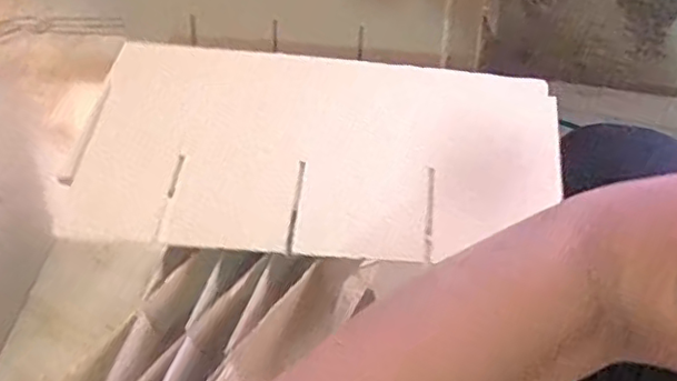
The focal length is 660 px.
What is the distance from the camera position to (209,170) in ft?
1.454

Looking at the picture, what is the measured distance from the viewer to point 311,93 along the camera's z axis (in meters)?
0.473

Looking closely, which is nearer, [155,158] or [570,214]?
[570,214]

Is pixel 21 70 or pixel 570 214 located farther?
pixel 21 70

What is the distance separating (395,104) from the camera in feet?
1.533

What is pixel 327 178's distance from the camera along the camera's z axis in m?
0.435

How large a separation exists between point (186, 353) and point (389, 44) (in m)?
0.373

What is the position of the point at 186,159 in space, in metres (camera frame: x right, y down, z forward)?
(-0.104, -0.021, 0.449)

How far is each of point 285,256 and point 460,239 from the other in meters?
0.107

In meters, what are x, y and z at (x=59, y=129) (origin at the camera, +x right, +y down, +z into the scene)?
(-0.276, -0.061, 0.646)

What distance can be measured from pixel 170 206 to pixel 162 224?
15 mm

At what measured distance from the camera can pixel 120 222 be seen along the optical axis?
1.388ft

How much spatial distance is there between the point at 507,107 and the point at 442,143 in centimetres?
5.3

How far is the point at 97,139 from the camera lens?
1.533ft

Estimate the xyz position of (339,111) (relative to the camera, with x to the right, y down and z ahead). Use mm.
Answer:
(1, -55, 465)

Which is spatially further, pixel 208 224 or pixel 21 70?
pixel 21 70

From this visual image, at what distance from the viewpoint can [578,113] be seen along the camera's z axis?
3.468 feet

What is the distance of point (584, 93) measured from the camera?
1.068 meters

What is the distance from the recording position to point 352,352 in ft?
0.908

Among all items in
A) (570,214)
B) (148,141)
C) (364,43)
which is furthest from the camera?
(364,43)

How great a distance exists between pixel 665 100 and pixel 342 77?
77.9 cm

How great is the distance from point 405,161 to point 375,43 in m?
0.232

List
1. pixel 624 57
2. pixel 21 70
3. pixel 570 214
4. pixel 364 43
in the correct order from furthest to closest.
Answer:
pixel 624 57
pixel 21 70
pixel 364 43
pixel 570 214
